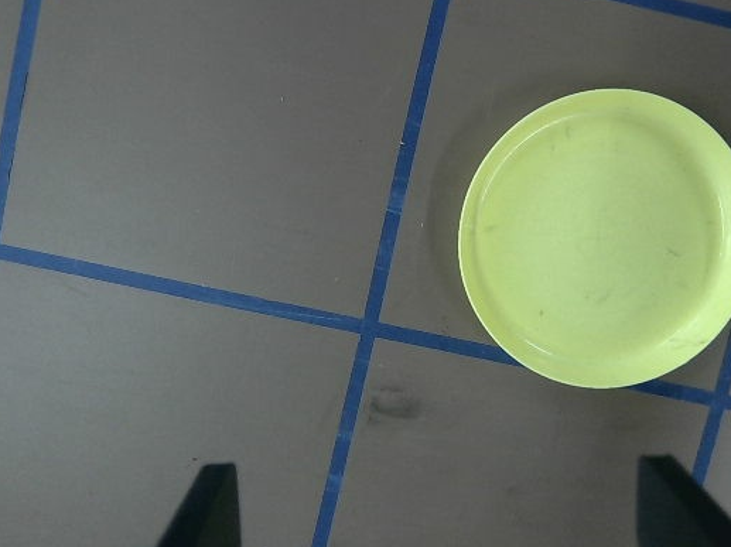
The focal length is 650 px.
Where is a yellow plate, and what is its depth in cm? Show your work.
Pixel: (608, 222)
Endpoints: (606, 89), (606, 386)
Size in pixels = 386 − 89 = 297 px
Physical size ≈ 18.5 cm
Distance = focal length × physical size ÷ size in pixels = 650 × 18.5 ÷ 297 = 40.5 cm
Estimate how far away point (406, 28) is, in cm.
40.1
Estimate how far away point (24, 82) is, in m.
0.398
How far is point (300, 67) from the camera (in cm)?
40.1
